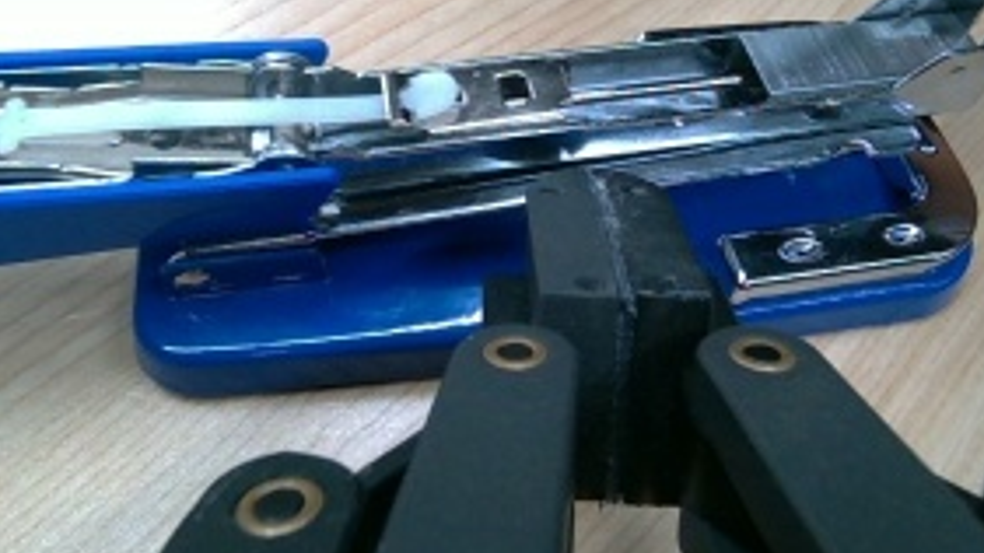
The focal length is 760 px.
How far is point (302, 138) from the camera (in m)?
0.10
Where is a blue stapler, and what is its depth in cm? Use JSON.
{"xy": [306, 183], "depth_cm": 9.4}
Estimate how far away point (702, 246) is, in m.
0.12
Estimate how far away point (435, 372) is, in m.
0.11
